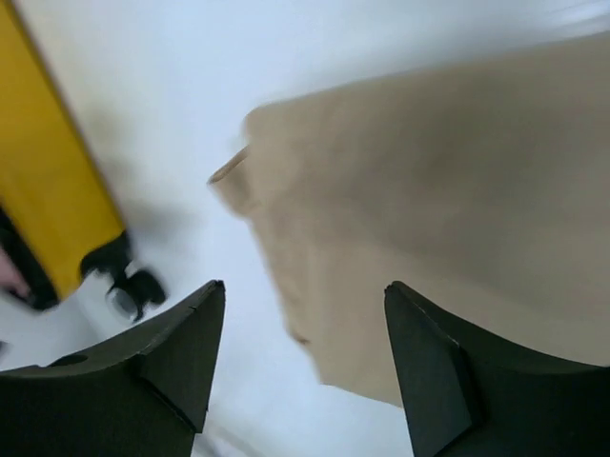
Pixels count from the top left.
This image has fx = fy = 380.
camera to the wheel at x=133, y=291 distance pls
18in

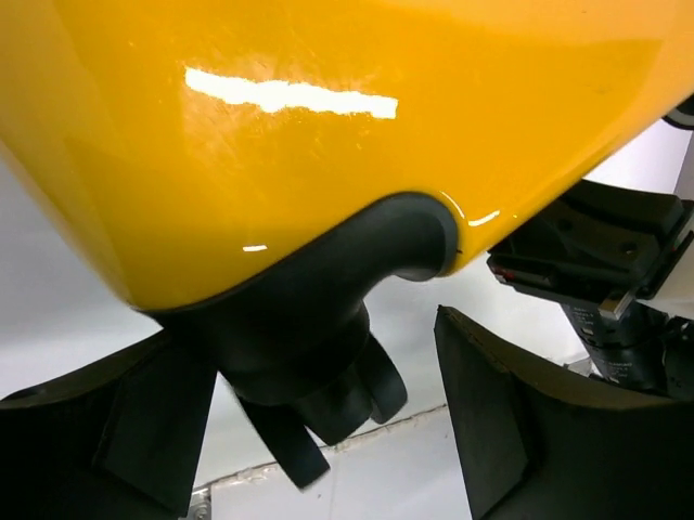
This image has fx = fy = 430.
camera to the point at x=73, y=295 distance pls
10in

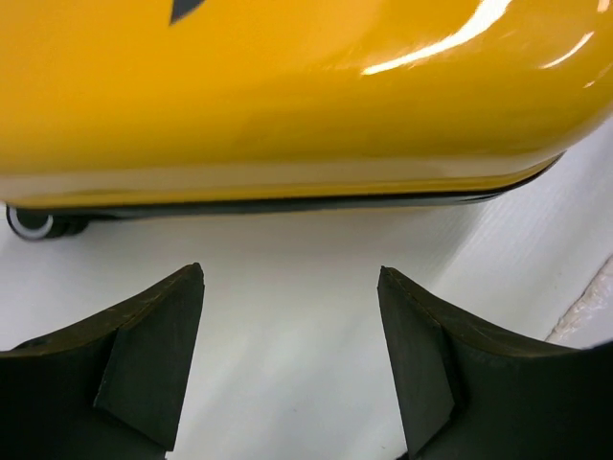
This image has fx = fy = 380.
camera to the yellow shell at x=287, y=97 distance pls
6in

